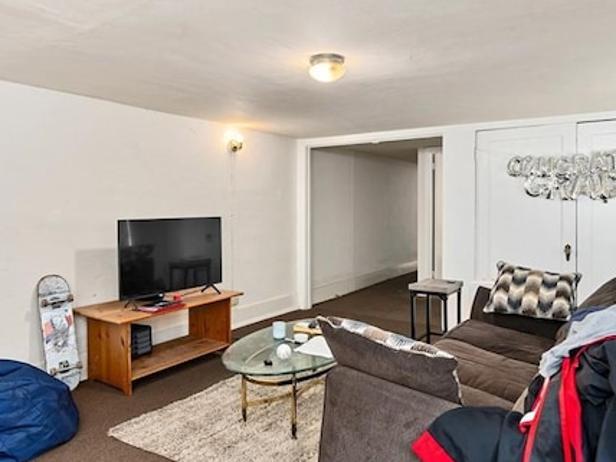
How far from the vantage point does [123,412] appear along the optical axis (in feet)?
10.2

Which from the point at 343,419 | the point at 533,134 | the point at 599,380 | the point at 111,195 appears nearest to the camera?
the point at 599,380

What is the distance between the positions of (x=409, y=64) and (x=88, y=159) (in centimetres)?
253

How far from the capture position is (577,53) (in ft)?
8.88

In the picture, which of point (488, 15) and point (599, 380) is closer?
point (599, 380)

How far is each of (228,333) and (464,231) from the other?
2.64 m

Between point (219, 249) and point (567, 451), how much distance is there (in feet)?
10.9

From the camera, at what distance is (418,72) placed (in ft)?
9.90

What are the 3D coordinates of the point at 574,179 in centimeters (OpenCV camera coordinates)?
(243, -48, 448)

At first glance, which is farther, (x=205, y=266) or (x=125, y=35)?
(x=205, y=266)

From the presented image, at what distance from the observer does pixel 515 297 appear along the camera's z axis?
3.50 metres

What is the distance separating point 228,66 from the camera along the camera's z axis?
9.21 ft

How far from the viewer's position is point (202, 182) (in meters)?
4.69

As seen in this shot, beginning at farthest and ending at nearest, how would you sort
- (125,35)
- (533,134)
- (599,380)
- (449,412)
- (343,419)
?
(533,134) > (125,35) > (343,419) > (449,412) > (599,380)

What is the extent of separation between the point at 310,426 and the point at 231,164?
2.97m

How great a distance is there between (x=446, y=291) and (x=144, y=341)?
8.60ft

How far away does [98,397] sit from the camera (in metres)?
3.32

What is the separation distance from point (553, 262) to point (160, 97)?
3.86 meters

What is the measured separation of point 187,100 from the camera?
146 inches

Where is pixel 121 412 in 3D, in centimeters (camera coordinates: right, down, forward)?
(-125, 121, 310)

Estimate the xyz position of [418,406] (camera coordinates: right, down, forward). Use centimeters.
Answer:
(38, 62, 170)

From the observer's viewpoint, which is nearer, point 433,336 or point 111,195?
point 111,195

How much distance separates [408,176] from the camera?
911cm
